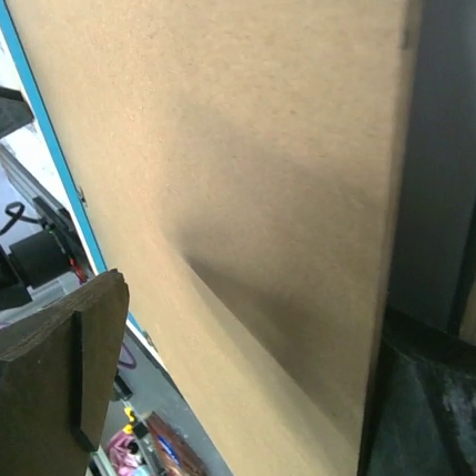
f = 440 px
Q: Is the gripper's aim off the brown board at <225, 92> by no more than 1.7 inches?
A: No
